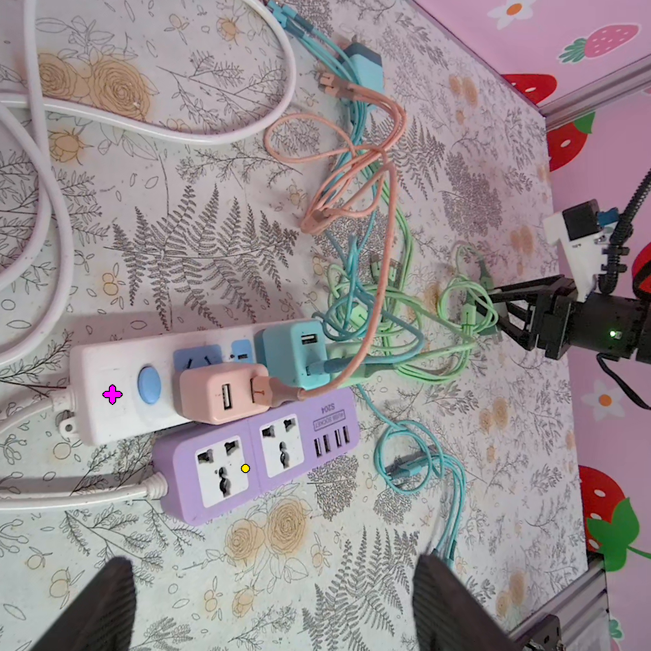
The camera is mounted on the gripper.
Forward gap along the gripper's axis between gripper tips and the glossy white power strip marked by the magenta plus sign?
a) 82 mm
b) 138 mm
b) 138 mm
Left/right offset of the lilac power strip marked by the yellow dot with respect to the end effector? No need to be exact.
left by 18 mm
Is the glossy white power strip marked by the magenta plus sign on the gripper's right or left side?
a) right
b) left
b) left
